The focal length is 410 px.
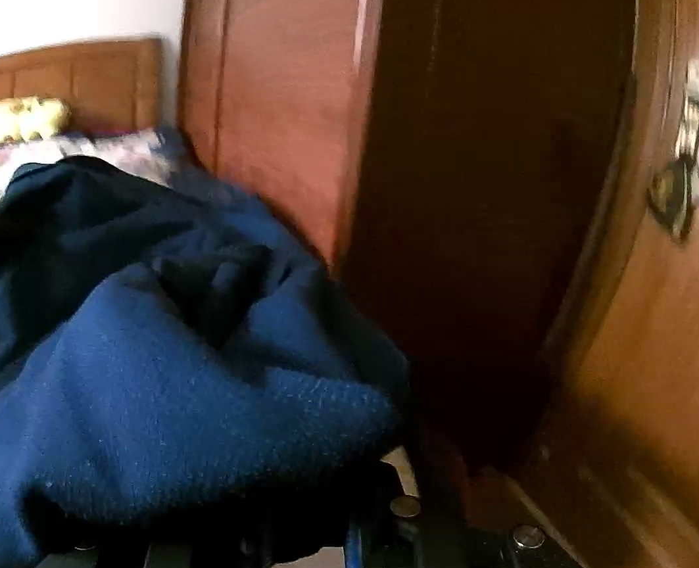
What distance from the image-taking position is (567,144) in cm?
47.3

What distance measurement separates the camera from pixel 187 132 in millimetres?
1274

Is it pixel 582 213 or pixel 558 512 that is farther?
pixel 558 512

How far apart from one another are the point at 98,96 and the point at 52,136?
1.051 ft

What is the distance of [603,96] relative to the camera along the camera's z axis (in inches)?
18.38

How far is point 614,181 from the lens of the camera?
52.9 cm

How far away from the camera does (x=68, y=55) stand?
1.30 metres

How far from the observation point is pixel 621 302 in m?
0.54

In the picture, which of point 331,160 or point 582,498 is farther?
point 582,498

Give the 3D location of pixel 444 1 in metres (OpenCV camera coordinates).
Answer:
(0.098, -0.270, 0.313)

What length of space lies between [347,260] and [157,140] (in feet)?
4.09

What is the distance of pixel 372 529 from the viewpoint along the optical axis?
0.07m

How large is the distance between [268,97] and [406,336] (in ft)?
1.25

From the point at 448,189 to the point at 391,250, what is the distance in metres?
0.09

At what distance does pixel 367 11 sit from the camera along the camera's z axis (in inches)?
11.93

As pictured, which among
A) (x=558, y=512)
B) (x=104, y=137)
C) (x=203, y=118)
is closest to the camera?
(x=558, y=512)

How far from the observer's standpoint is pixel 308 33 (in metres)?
0.40

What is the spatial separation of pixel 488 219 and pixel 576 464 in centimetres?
48.3

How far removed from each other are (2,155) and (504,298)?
5.555ft

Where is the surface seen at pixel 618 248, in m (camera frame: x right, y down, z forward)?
(0.425, -0.066, 0.540)

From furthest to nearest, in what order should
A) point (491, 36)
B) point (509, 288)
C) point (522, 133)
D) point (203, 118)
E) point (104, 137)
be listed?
point (104, 137) → point (203, 118) → point (509, 288) → point (522, 133) → point (491, 36)

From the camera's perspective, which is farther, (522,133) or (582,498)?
(582,498)

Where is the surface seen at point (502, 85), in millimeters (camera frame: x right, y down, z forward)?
(170, -218, 386)
